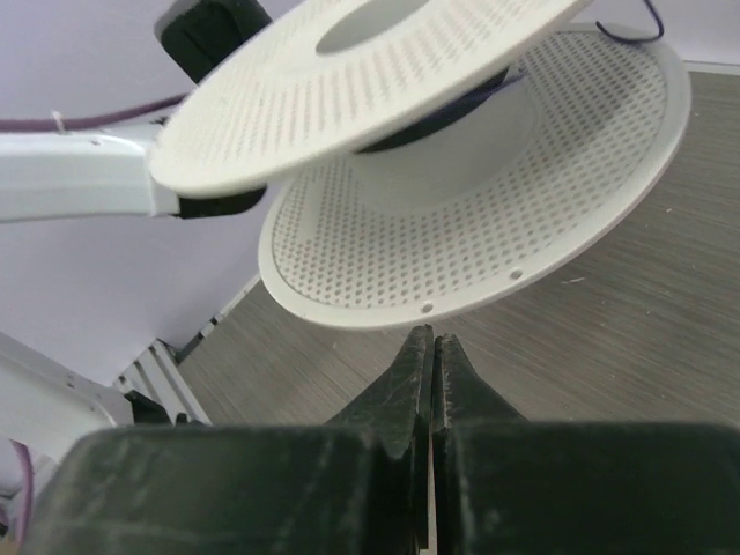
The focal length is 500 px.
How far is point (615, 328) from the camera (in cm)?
46.6
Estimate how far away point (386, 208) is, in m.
0.21
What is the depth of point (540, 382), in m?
0.47
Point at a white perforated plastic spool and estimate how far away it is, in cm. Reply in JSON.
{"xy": [372, 263], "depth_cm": 19.2}
